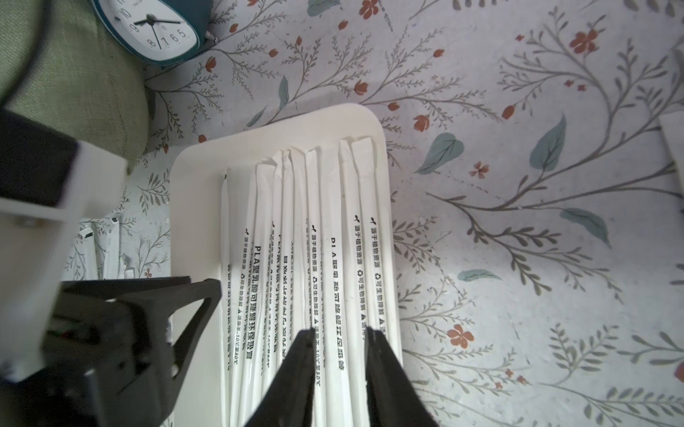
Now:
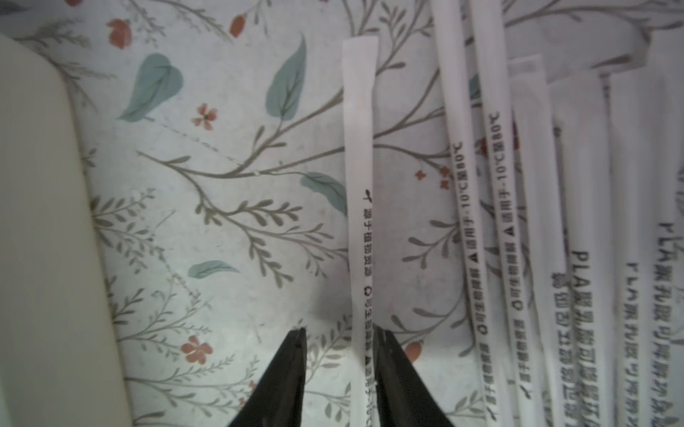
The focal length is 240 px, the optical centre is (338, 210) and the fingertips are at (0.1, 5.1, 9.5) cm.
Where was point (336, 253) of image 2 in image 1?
[595, 272]
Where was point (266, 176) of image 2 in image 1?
[528, 210]
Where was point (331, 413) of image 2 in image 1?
[591, 414]
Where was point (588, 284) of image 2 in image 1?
out of view
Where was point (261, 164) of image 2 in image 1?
[524, 201]
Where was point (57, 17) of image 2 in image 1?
[383, 117]
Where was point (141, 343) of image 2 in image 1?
[415, 324]
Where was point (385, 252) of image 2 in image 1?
[650, 275]
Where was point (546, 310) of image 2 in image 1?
out of view
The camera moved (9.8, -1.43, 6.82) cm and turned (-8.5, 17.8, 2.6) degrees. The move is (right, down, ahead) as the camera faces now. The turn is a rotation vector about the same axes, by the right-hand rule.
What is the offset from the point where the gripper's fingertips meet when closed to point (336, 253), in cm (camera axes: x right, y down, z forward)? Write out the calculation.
In image 1: (595, 272)
Lens distortion: small
Without the rotation = (595, 272) rotated by (8.5, -17.8, -2.6) degrees = (470, 218)
Disparity in x = 470 - 336 = 134 px
Pixels from centre = 470 - 338 = 132 px
Depth = (focal length × move right - pixels from centre × move ahead) / disparity = (240 × 9.8 - 132 × 6.82) / 134 = (2352 - 900.24) / 134 = 1451.76 / 134 = 10.8 cm
Right of the camera = (x - centre x) × depth / focal length = (336 - 338) × 10.8 / 240 = -0.1 cm
Down from the camera = (y - centre y) × depth / focal length = (253 - 210) × 10.8 / 240 = 1.9 cm
From the fingertips = (right, down, depth) - fingertips = (-0.1, 1.9, 10.8) - (0.1, 5.1, 9.5) = (-0.2, -3.2, 1.3) cm
Between the fingers? no
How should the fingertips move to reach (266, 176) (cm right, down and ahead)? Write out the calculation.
In image 1: (528, 210)
Lens distortion: small
Without the rotation = (528, 210) rotated by (8.5, -17.8, -2.6) degrees = (429, 171)
Disparity in x = 429 - 266 = 163 px
Pixels from centre = 429 - 338 = 91 px
Depth = (focal length × move right - pixels from centre × move ahead) / disparity = (240 × 9.8 - 91 × 6.82) / 163 = (2352 - 620.62) / 163 = 1731.38 / 163 = 10.6 cm
Right of the camera = (x - centre x) × depth / focal length = (266 - 338) × 10.6 / 240 = -3.2 cm
Down from the camera = (y - centre y) × depth / focal length = (176 - 210) × 10.6 / 240 = -1.5 cm
From the fingertips = (right, down, depth) - fingertips = (-3.2, -1.5, 10.6) - (0.1, 5.1, 9.5) = (-3.3, -6.6, 1.1) cm
Between the fingers? no
